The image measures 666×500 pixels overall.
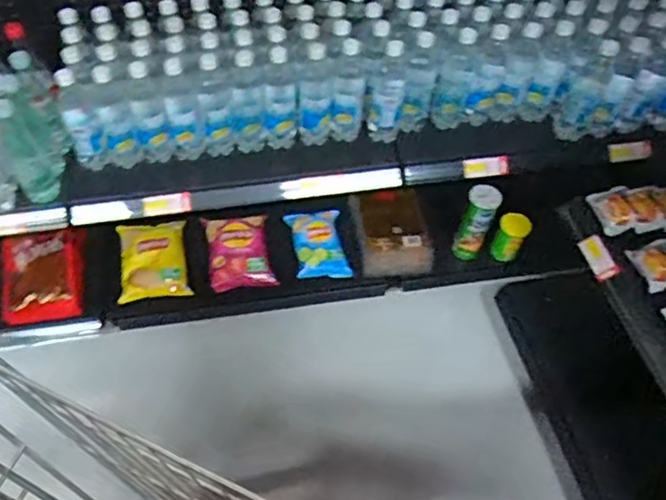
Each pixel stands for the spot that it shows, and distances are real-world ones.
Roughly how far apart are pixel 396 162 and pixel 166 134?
18.83 inches

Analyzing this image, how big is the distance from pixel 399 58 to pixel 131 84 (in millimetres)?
514

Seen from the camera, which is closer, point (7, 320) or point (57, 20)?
point (57, 20)

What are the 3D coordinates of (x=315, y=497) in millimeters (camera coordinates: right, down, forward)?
(-39, 526, 1313)

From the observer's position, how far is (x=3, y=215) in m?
1.160

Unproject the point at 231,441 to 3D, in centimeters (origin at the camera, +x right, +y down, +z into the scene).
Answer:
(-24.6, 46.1, 147.8)

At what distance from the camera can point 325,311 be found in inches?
58.29

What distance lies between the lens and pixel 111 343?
1.383m

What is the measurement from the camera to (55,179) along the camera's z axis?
119.5 cm

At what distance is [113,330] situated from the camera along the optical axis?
1378mm

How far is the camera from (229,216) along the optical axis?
145.5 centimetres

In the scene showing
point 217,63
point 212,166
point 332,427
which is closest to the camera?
point 217,63

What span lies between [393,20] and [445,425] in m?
0.896

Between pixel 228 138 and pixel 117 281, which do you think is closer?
pixel 228 138

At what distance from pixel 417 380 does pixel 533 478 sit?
319 mm

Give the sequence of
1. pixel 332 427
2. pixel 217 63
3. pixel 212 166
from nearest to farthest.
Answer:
pixel 217 63
pixel 212 166
pixel 332 427

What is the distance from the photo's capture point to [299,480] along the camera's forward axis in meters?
1.309

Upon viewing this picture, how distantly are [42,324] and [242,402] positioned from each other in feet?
1.612

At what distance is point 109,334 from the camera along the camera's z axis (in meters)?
1.380

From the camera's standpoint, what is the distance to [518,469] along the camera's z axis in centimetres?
137.8

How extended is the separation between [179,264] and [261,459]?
51.2 centimetres

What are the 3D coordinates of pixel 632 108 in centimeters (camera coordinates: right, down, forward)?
(62.5, -29.7, 135.5)

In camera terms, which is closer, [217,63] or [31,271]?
[217,63]
